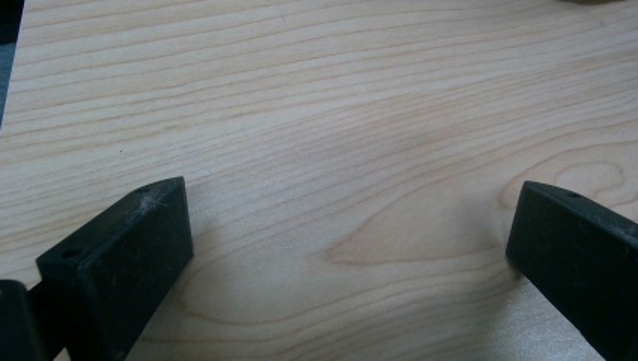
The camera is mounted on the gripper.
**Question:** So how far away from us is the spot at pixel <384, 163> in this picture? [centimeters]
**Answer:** Approximately 11.1 centimeters

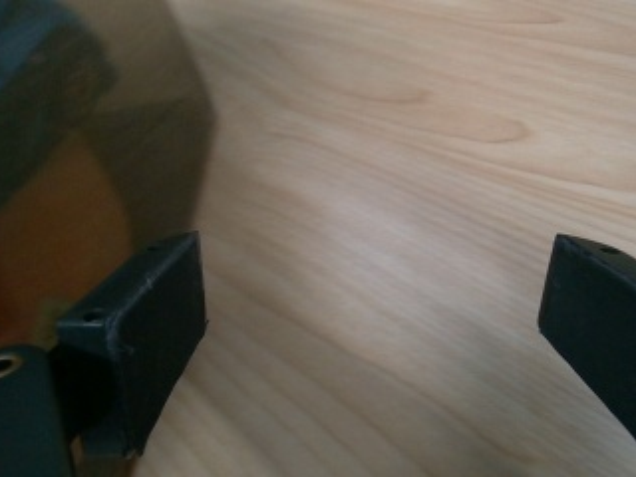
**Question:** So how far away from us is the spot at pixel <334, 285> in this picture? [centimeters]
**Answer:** Approximately 13.9 centimeters

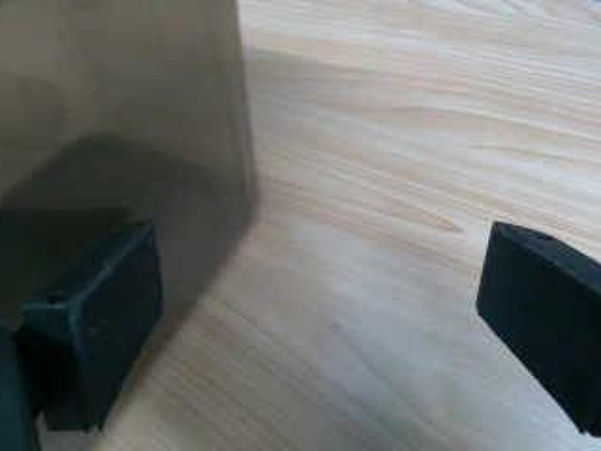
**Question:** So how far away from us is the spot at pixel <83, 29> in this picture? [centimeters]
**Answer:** Approximately 29.3 centimeters

